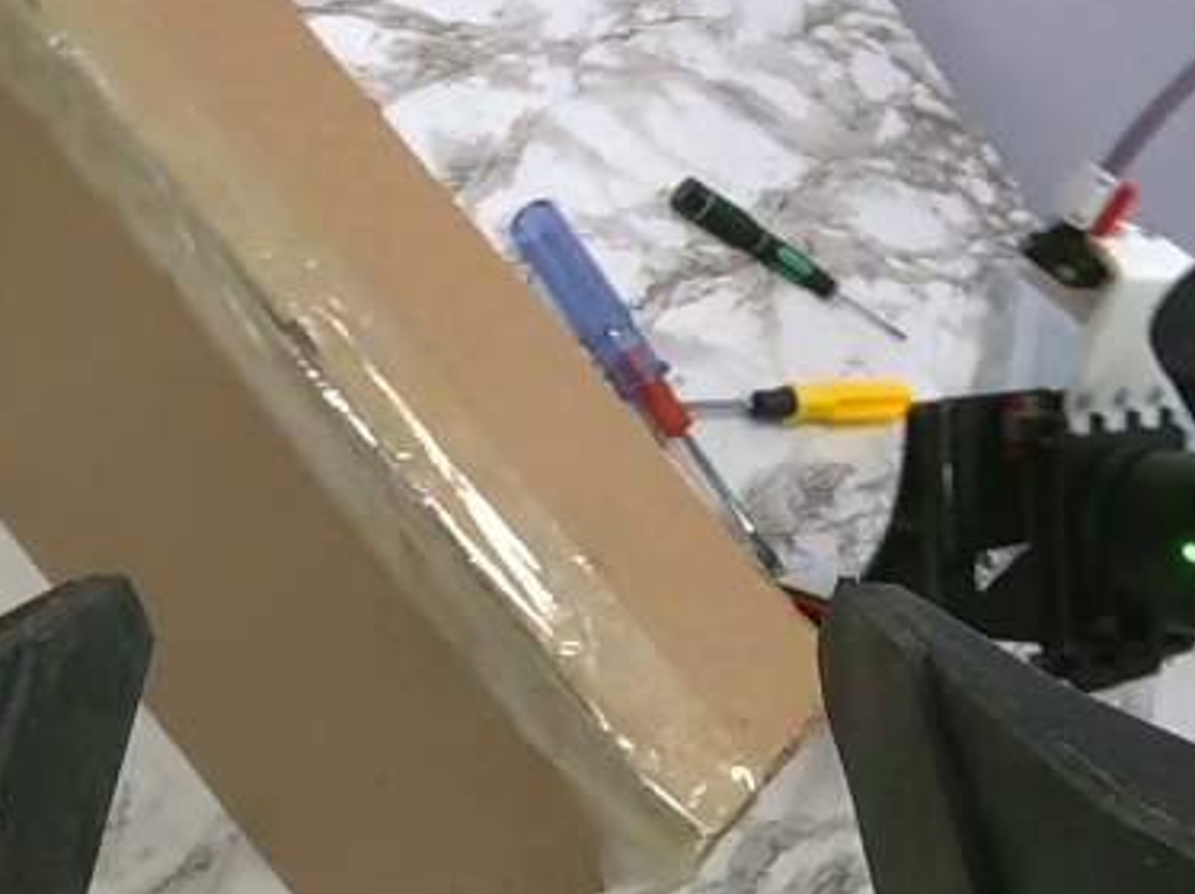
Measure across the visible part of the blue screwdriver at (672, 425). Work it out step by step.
Real span: about 19.4 cm
Opposite edges: (523, 208), (776, 576)
Span in the image = sqrt((776 - 523)^2 + (576 - 208)^2) = 447 px
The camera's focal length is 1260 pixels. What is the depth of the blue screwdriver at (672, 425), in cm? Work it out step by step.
Distance = focal length * real span / span in the image = 1260 * 19.4 / 447 = 54.7 cm
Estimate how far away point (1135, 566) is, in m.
0.374
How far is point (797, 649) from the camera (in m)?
0.268
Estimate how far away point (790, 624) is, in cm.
27.0
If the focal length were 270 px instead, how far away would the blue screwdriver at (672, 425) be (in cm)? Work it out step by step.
Distance = focal length * real span / span in the image = 270 * 19.4 / 447 = 11.7 cm
